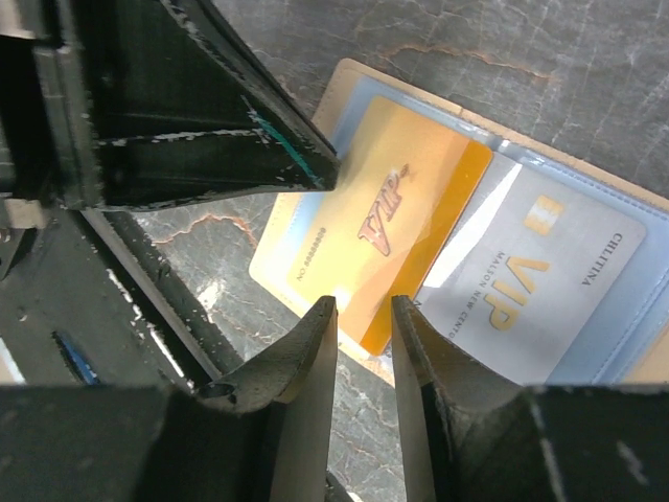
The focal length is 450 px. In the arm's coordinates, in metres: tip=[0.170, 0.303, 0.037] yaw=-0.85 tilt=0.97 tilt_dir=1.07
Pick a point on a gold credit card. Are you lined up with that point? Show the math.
Gold credit card: pixel (405, 157)
Going straight down, the gripper lands at: (399, 296)
Error right in the picture ~ 0.003 m
Error up in the picture ~ 0.053 m
Picture right, in the arm's axes = (cos(yaw), sin(yaw)) = (cos(-0.85), sin(-0.85)) = (0.660, -0.751)
Picture up, in the arm's axes = (-sin(yaw), cos(yaw)) = (0.751, 0.660)
Move = error right * picture right + error up * picture up = 0.003 * (0.660, -0.751) + 0.053 * (0.751, 0.660) = (0.042, 0.033) m
Target = tip + move = (0.170, 0.303) + (0.042, 0.033) = (0.212, 0.336) m
Distance to move = sqrt(0.042**2 + 0.033**2) = 0.053 m
Lined up (within 0.02 m)? 0.053 >= 0.02, so no
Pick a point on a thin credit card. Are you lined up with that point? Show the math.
Thin credit card: pixel (537, 251)
Going straight down, the gripper lands at: (399, 296)
Error right in the picture ~ 0.051 m
Error up in the picture ~ 0.017 m
Picture right, in the arm's axes = (cos(yaw), sin(yaw)) = (cos(-0.85), sin(-0.85)) = (0.660, -0.751)
Picture up, in the arm's axes = (-sin(yaw), cos(yaw)) = (0.751, 0.660)
Move = error right * picture right + error up * picture up = 0.051 * (0.660, -0.751) + 0.017 * (0.751, 0.660) = (0.046, -0.027) m
Target = tip + move = (0.170, 0.303) + (0.046, -0.027) = (0.216, 0.276) m
Distance to move = sqrt(0.046**2 + (-0.027)**2) = 0.053 m
Lined up (within 0.02 m)? 0.053 >= 0.02, so no
